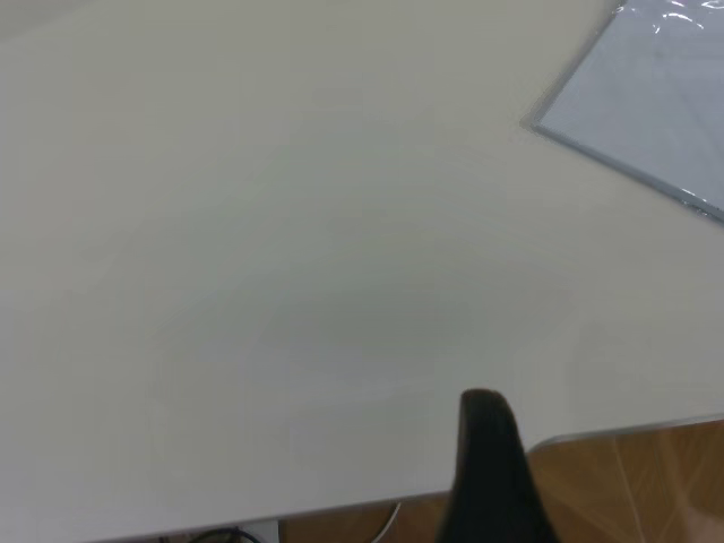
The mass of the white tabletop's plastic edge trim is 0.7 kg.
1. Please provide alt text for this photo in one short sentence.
A flat item in clear plastic lies on a white tabletop, with a dark gripper finger at the lower edge.
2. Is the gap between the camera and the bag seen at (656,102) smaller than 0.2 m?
No.
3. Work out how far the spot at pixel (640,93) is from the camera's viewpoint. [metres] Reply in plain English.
The spot at pixel (640,93) lies at roughly 0.570 m from the camera.
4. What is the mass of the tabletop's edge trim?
0.7 kg
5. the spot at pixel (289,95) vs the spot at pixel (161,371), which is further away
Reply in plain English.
Between the spot at pixel (289,95) and the spot at pixel (161,371), the one lying at greater depth is the spot at pixel (289,95).
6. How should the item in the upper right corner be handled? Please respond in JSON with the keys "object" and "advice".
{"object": "flat grey item in clear plastic", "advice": "Grasp it gently by an edge and avoid creasing or tearing the plastic."}
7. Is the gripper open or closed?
Unclear; only one dark finger-like part is visible.
